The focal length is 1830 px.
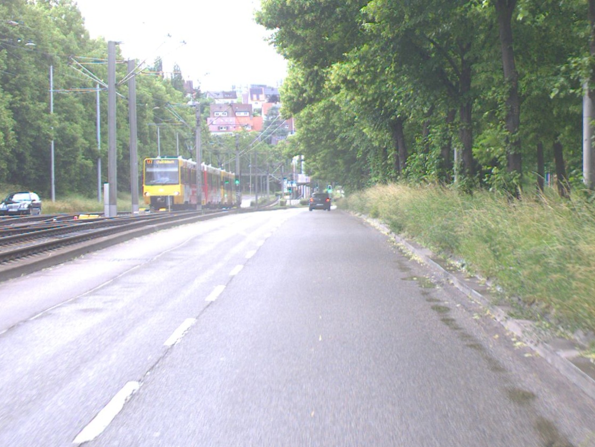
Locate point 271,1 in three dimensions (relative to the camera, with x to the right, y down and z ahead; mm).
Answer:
(-609, -5061, 42189)

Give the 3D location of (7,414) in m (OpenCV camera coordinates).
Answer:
(-1.80, 1.17, 11.43)

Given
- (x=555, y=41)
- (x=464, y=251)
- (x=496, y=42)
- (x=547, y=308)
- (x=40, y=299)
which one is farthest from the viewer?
(x=496, y=42)

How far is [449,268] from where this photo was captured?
2878 centimetres

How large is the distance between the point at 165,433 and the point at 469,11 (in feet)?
90.3

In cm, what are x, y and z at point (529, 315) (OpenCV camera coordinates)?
(225, 89, 1777)

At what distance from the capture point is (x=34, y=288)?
2350 cm

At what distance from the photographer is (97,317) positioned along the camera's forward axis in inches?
749

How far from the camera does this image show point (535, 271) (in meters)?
19.1

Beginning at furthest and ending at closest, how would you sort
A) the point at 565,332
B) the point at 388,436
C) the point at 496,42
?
the point at 496,42 → the point at 565,332 → the point at 388,436

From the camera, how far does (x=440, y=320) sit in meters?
18.7

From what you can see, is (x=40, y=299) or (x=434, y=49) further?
(x=434, y=49)

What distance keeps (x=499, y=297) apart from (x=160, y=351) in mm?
6108

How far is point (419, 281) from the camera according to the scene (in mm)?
25776

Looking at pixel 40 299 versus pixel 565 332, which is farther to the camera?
pixel 40 299

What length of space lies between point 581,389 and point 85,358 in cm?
412

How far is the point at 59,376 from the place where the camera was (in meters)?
13.4

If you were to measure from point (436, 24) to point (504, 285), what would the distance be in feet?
52.1

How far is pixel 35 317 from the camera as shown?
18.8 m

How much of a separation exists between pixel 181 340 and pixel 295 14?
26.8m

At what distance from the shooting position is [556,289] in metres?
17.4

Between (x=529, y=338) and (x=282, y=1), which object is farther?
(x=282, y=1)

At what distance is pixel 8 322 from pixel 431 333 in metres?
4.15
